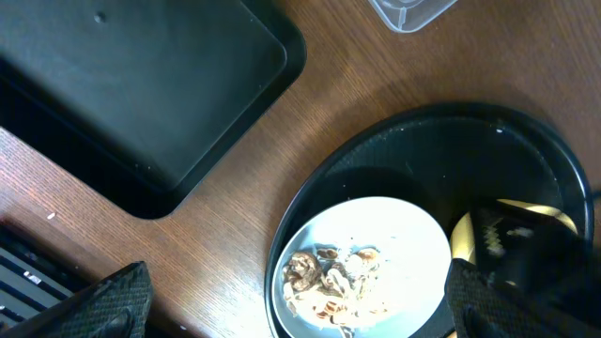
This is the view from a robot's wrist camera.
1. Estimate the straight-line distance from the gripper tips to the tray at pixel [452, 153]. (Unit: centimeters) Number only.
26.1
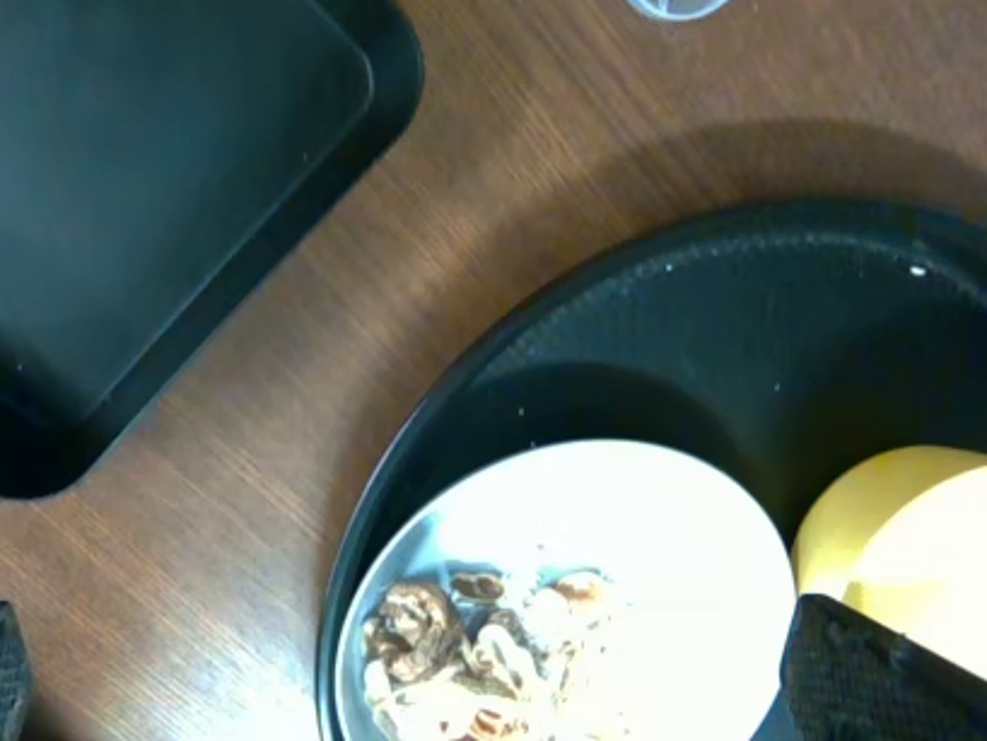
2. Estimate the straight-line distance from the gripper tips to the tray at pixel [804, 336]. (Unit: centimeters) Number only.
26.3
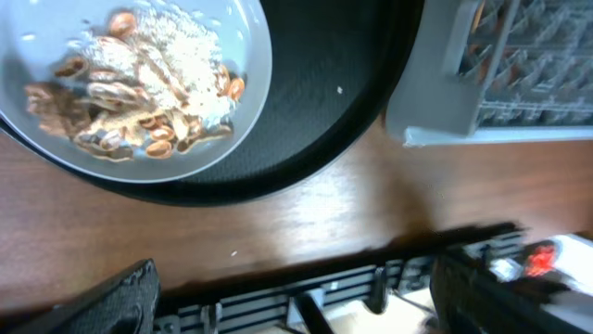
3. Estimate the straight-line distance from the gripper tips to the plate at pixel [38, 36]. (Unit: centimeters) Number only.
23.1
